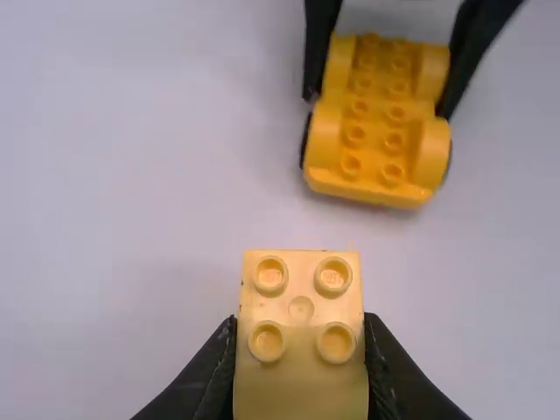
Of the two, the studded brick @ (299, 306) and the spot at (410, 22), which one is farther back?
The spot at (410, 22).
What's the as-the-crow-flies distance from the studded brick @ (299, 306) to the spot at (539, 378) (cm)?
Roughly 10.6 cm.
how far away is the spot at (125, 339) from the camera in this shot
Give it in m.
Roughly 0.128 m.
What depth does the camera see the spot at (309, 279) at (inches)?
Roughly 3.6 in.
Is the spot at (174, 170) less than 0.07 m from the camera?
No.
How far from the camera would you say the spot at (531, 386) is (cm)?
Roughly 12.5 cm.
